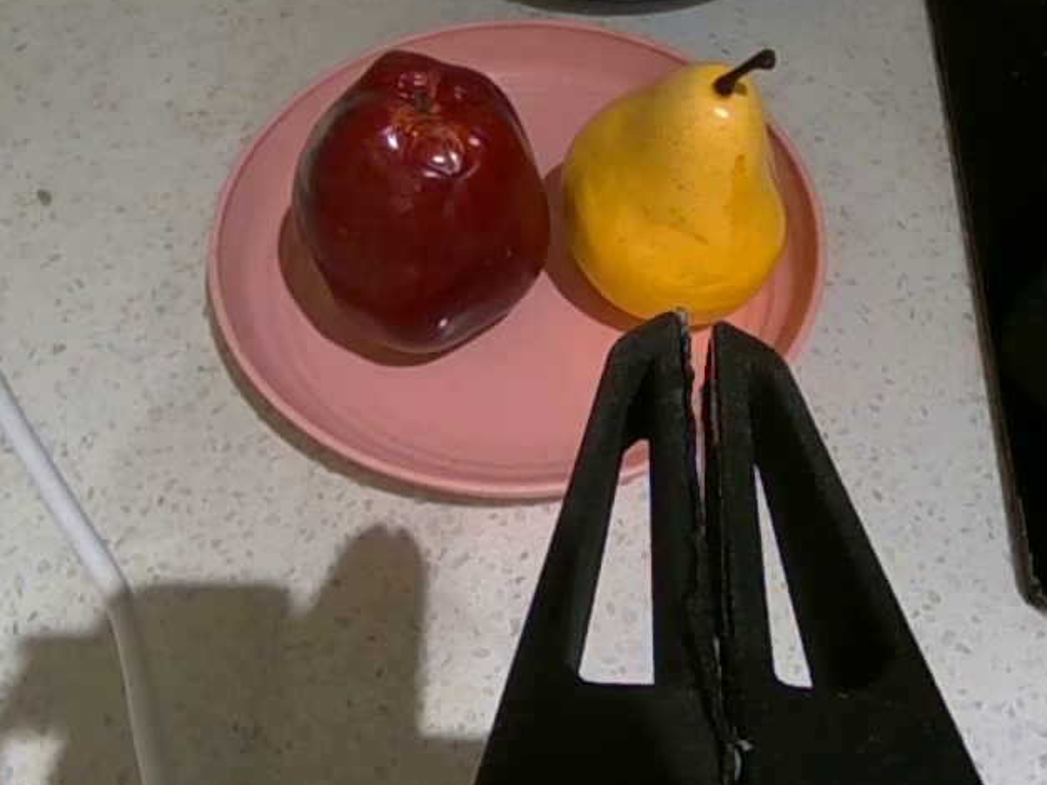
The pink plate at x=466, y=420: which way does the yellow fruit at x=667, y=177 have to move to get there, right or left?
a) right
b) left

b) left

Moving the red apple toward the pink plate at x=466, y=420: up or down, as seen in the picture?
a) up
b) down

b) down

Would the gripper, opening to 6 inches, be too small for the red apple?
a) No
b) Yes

a) No

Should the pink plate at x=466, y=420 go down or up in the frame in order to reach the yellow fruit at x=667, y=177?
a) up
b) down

a) up

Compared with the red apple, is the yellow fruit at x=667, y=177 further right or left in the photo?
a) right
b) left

a) right

